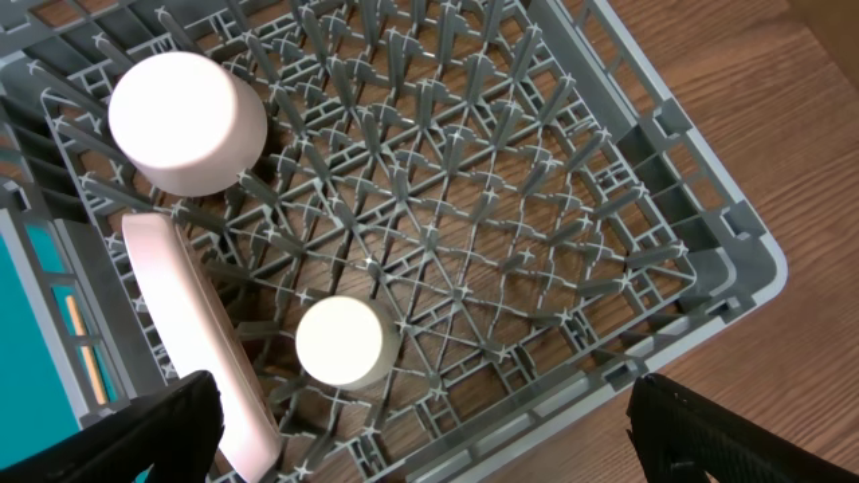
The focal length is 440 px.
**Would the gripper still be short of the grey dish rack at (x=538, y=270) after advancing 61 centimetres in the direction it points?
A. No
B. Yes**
A

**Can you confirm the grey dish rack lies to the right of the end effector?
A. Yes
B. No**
A

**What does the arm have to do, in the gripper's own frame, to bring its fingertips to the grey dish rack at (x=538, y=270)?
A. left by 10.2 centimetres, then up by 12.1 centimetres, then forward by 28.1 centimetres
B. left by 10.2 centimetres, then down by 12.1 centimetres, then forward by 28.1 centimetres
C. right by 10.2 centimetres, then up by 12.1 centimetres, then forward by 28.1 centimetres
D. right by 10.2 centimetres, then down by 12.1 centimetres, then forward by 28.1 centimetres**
D

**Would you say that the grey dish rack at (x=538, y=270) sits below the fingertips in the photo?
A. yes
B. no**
B

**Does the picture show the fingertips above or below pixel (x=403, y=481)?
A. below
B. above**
B

